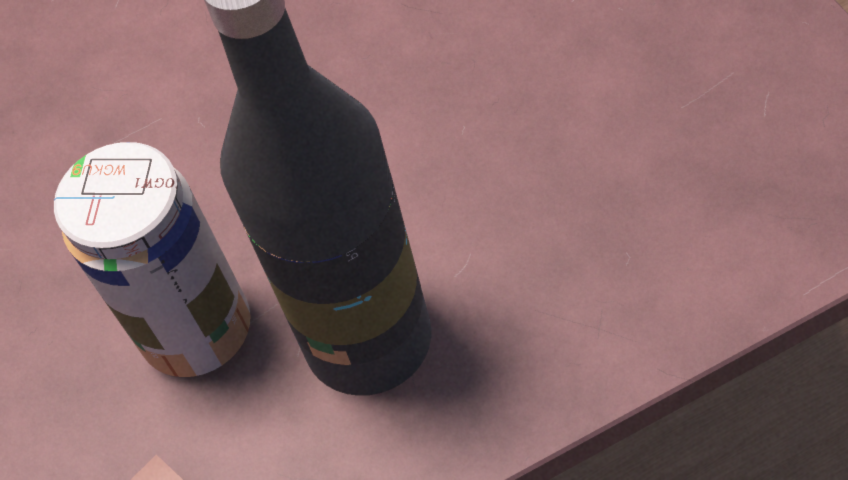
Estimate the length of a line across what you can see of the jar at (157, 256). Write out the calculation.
Actual size ≈ 6.8 cm
Opposite edges: (101, 296), (207, 222)
Size in the image = sqrt((207 - 101)^2 + (296 - 222)^2) = 129 px
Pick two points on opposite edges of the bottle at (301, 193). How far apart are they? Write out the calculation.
Actual size ≈ 7.3 cm
Opposite edges: (237, 211), (389, 169)
Size in the image = sqrt((389 - 237)^2 + (211 - 169)^2) = 158 px
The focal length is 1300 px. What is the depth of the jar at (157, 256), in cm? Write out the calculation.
Depth = focal length * actual size / size in the image = 1300 * 6.8 / 129 = 68.5 cm
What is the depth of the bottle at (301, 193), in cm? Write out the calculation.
Depth = focal length * actual size / size in the image = 1300 * 7.3 / 158 = 60.1 cm
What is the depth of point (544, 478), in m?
0.723
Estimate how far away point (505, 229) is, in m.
0.785
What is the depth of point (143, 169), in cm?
65.6
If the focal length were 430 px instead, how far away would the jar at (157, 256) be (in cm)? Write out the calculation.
Depth = focal length * actual size / size in the image = 430 * 6.8 / 129 = 22.7 cm
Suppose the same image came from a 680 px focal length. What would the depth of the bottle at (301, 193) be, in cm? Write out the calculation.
Depth = focal length * actual size / size in the image = 680 * 7.3 / 158 = 31.4 cm
